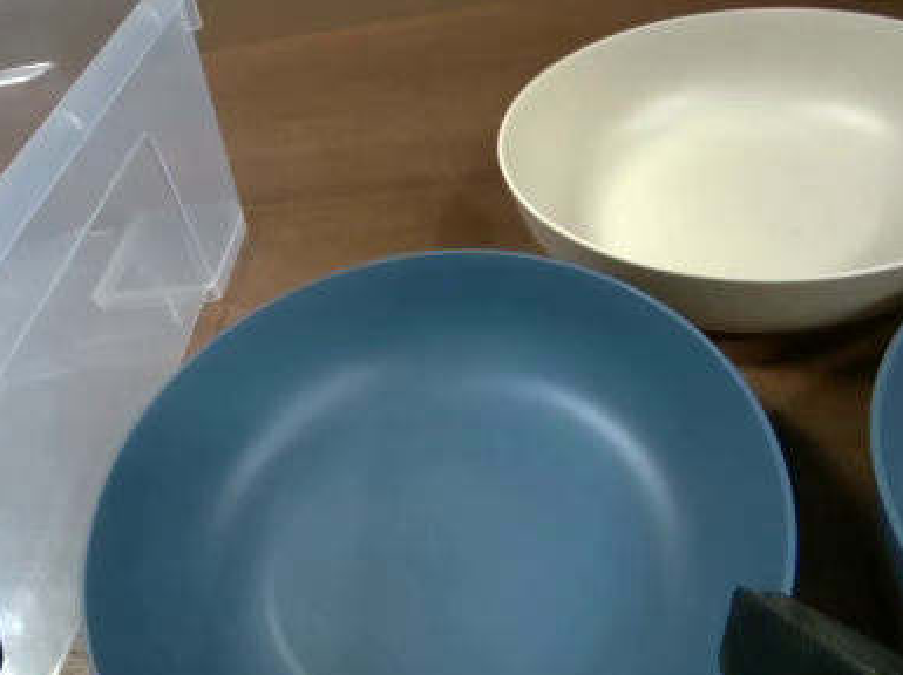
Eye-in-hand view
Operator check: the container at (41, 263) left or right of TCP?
left

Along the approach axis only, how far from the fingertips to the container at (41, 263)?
15 centimeters

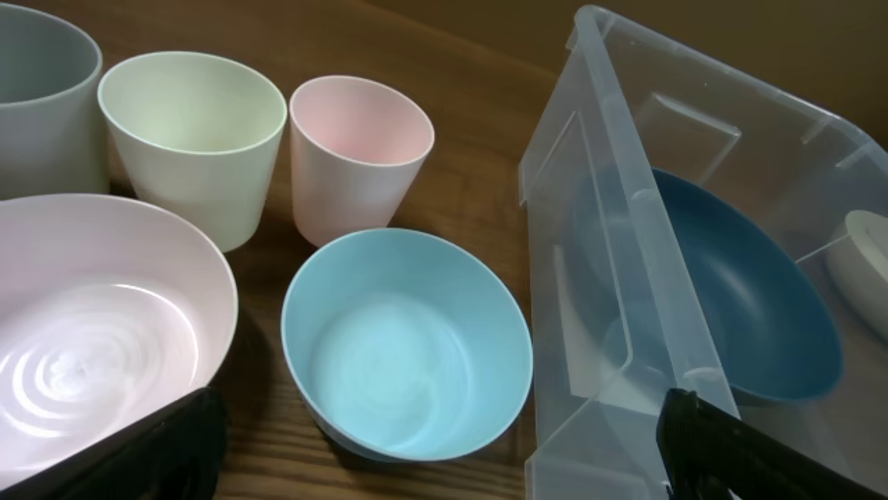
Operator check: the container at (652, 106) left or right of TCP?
right

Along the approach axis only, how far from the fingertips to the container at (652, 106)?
31 centimeters

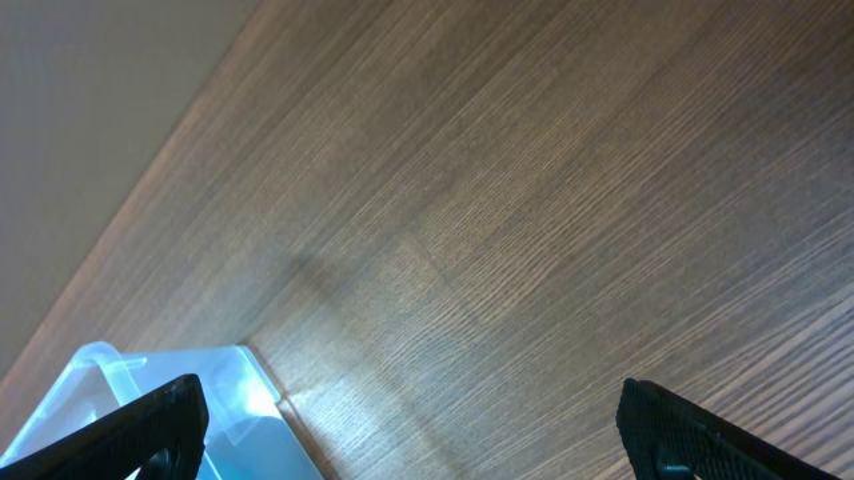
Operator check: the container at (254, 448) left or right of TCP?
left

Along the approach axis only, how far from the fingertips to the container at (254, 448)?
17 centimeters

